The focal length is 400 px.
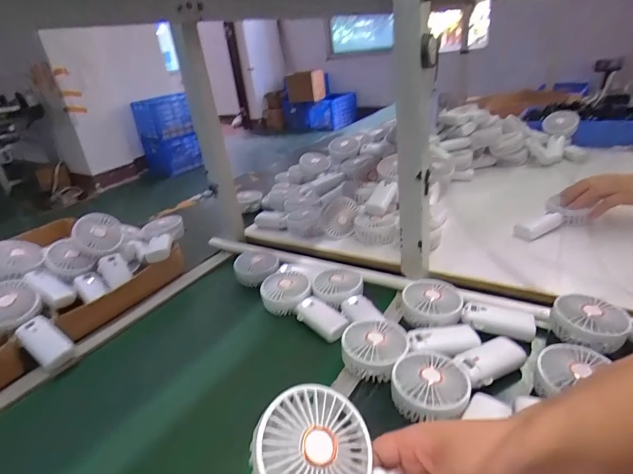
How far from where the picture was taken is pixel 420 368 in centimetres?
47.3

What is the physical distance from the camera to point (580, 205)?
72.7 centimetres

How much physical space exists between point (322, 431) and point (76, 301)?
61.6 cm

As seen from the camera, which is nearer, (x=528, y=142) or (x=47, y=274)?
(x=47, y=274)

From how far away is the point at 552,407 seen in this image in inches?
12.39

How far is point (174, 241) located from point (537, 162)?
0.97 meters

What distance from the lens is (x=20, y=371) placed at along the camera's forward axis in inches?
24.19

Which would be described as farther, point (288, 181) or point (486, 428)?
point (288, 181)

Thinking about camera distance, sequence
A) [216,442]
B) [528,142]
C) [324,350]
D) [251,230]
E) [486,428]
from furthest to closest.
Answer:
[528,142] > [251,230] > [324,350] > [216,442] > [486,428]

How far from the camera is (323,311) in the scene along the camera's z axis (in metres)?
0.64

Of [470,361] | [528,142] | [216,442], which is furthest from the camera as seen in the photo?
[528,142]

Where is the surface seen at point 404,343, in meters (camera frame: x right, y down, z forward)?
(0.117, 0.142, 0.527)

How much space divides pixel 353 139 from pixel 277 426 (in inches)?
34.76

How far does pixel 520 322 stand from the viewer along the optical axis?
552 millimetres

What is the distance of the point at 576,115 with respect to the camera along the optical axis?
1.10 meters

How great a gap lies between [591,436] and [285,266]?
54.3 cm

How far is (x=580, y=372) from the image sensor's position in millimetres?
442

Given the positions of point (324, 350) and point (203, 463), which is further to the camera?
point (324, 350)

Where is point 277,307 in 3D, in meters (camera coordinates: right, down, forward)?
(-0.068, 0.122, 0.684)

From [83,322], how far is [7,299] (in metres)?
0.12

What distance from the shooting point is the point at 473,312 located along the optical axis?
567 mm

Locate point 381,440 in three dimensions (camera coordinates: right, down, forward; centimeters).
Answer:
(5.3, 16.6, 32.2)

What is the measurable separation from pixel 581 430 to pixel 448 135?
34.58 inches
